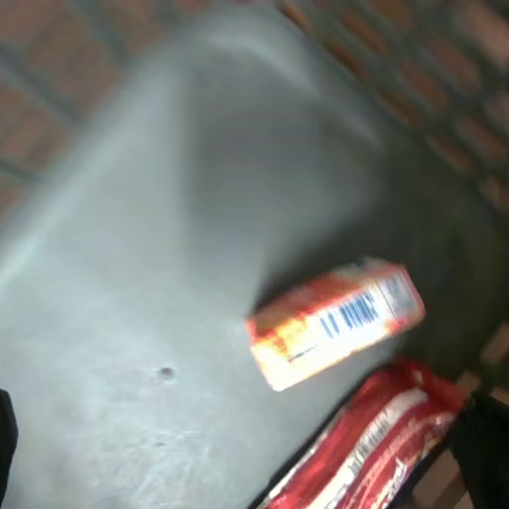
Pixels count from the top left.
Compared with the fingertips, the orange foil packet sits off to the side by 0.05 meters to the right.
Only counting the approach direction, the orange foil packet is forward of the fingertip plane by 0.10 meters.
